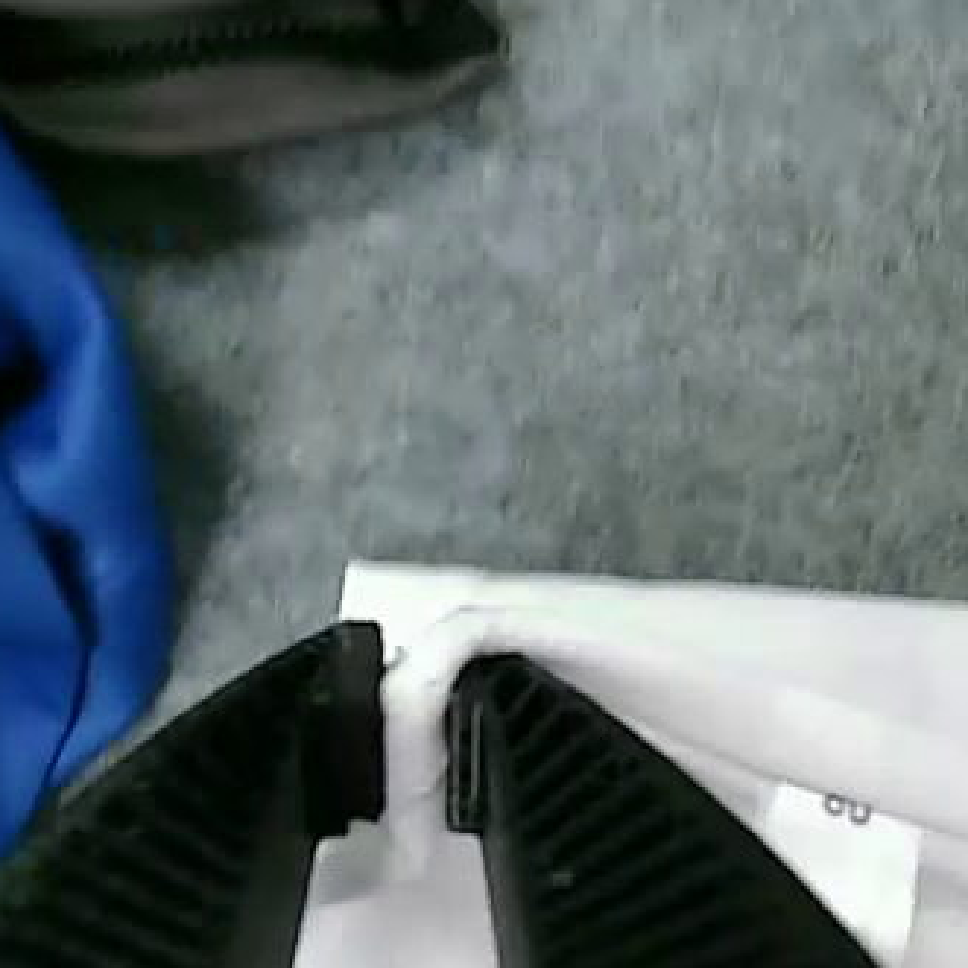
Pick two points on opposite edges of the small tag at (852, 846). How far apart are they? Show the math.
Physical size: about 1.9 cm
Edges: (796, 788), (915, 913)
Size in pixels = sqrt((915 - 796)^2 + (913 - 788)^2) = 173 px
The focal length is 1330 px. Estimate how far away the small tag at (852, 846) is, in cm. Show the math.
Distance from the camera = focal length * physical size / size in pixels = 1330 * 1.9 / 173 = 14.6 cm
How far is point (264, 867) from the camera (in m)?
0.101
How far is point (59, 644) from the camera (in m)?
0.163
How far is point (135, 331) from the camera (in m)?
0.185
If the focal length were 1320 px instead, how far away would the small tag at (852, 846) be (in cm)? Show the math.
Distance from the camera = focal length * physical size / size in pixels = 1320 * 1.9 / 173 = 14.5 cm
